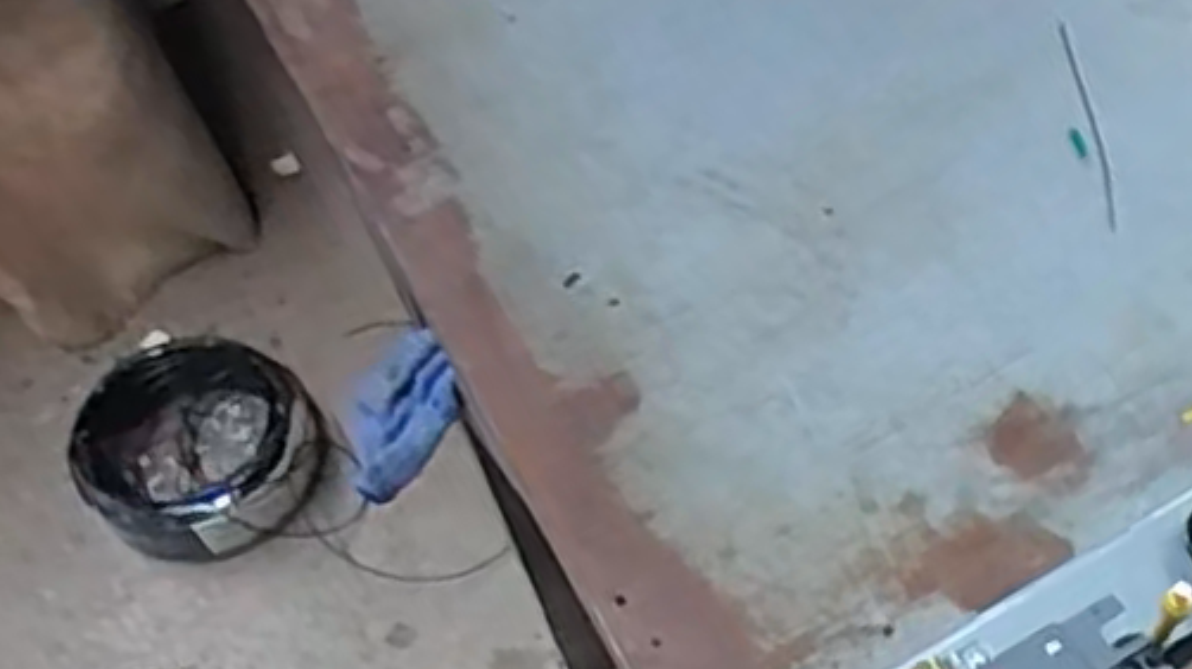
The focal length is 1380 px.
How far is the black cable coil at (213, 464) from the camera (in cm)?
120.1
